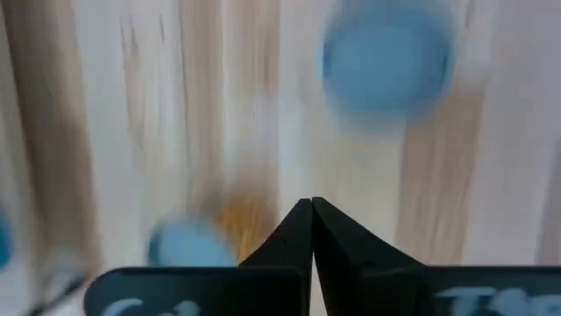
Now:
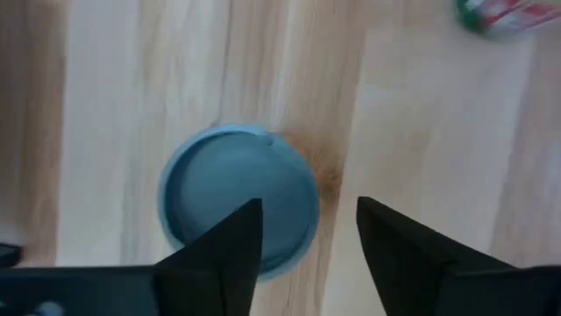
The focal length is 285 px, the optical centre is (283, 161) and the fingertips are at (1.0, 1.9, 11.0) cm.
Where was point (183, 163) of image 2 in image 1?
[158, 240]
